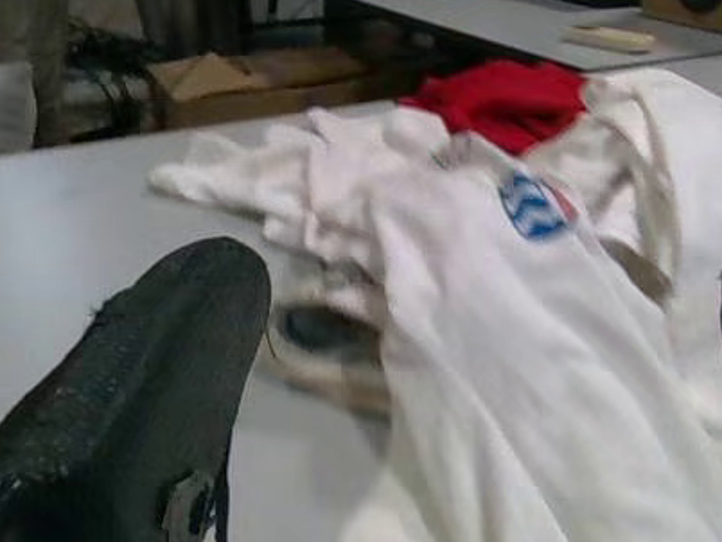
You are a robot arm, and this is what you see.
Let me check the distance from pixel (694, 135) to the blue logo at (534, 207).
About 9.5 cm, straight-line.
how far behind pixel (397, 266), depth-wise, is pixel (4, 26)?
It's 89.3 cm farther away.
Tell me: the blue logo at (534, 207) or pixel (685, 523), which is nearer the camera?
Pixel (685, 523) is in front.
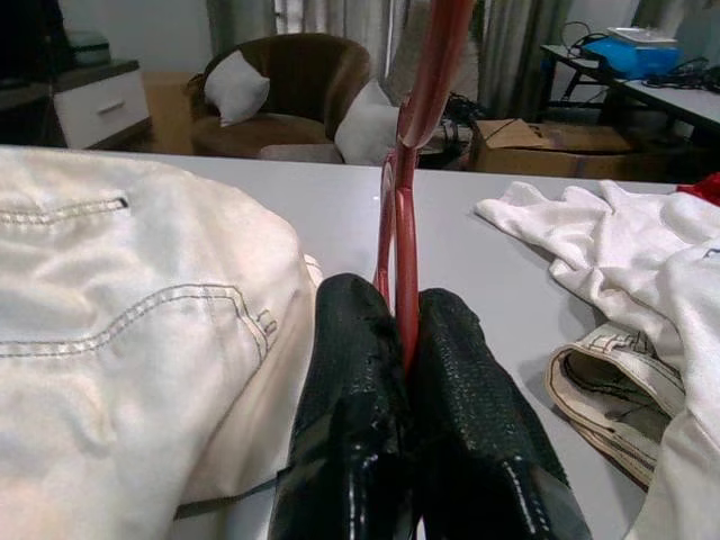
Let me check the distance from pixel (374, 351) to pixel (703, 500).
About 19.2 cm, straight-line.
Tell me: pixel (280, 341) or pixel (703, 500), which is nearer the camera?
Pixel (703, 500) is in front.
